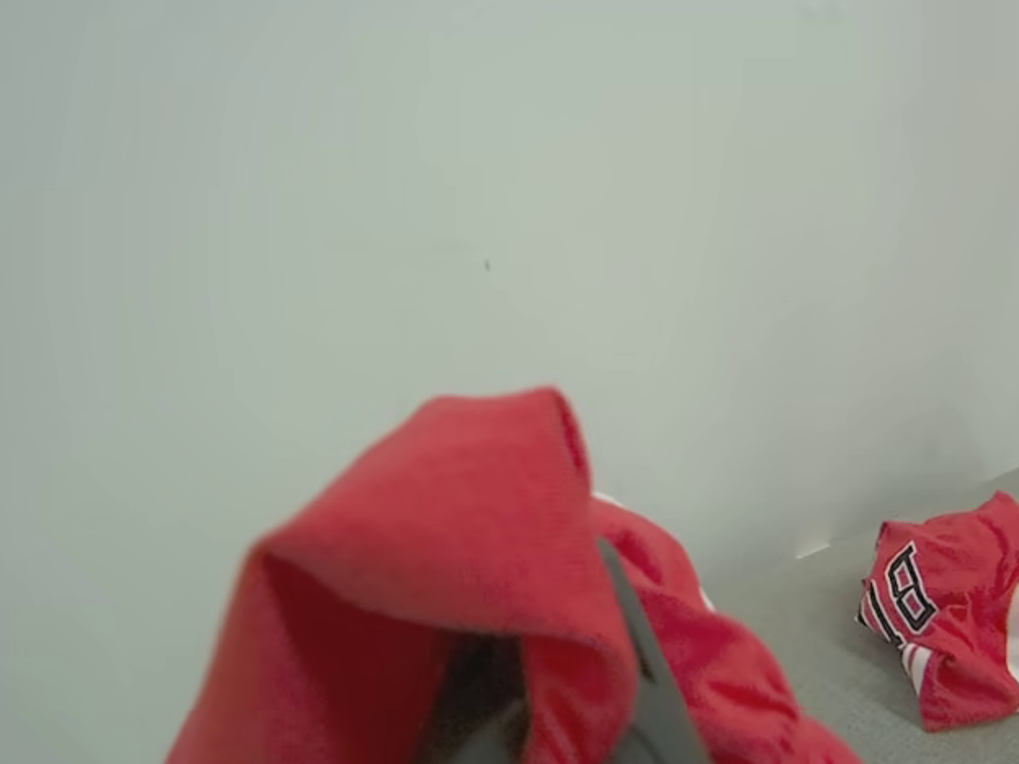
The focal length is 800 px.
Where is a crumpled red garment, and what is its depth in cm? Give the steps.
Pixel: (965, 617)
Edge pixels: (956, 513), (1013, 714)
Size in the image = √((1013 − 956)² + (714 − 513)²) = 209 px
Physical size ≈ 14.5 cm
Distance from the camera = focal length × physical size / size in the image = 800 × 14.5 / 209 = 55.5 cm
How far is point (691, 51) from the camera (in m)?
0.745
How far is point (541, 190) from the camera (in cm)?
69.3
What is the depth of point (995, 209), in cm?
119.3
